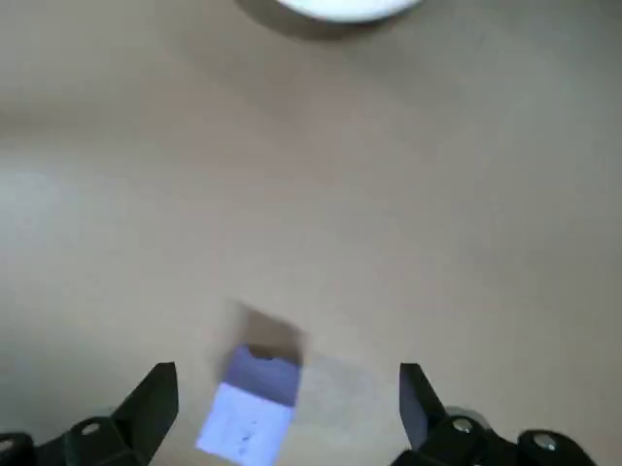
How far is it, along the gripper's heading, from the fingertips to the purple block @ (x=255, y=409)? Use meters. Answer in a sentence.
The fingertips would draw even with the purple block @ (x=255, y=409) after a forward move of 0.120 meters.
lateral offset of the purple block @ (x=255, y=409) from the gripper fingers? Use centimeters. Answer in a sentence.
Laterally, the purple block @ (x=255, y=409) lies away from the gripper tips by 3.6 centimeters left.
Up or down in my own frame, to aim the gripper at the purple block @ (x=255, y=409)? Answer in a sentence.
For pointing at the purple block @ (x=255, y=409), the required vertical shift in the end effector's frame is down.
